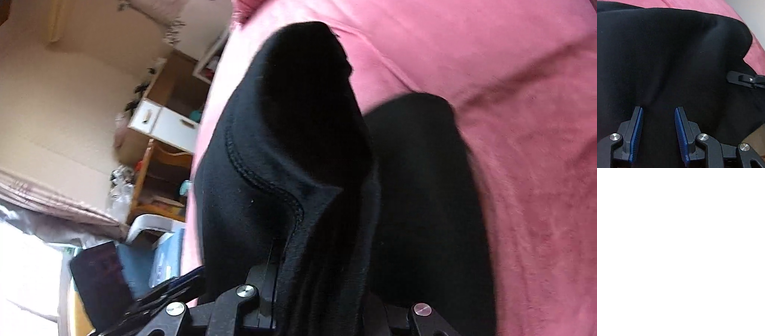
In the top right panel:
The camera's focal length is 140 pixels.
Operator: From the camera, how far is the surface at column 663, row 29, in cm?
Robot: 18.3 centimetres
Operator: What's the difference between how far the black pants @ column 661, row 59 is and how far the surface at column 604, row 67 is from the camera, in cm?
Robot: 3.5 centimetres
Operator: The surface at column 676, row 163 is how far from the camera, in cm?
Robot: 14.7 centimetres
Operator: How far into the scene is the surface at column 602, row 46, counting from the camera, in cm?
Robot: 14.7 centimetres
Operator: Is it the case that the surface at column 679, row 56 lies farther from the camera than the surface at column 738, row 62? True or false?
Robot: False
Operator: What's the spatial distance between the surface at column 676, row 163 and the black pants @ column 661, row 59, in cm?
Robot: 13.2 centimetres
